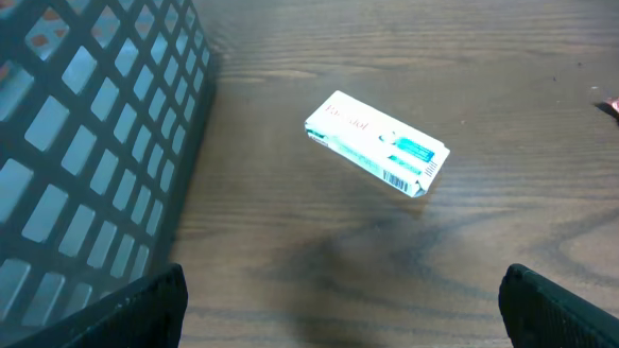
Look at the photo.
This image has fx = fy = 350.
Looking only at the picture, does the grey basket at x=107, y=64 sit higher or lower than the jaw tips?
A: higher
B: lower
A
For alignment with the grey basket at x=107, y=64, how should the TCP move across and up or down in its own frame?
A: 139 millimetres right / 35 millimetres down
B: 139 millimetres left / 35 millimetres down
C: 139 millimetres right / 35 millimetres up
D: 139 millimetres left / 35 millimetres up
D
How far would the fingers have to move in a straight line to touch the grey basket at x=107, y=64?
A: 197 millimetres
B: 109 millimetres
A
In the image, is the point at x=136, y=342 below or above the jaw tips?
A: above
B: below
B
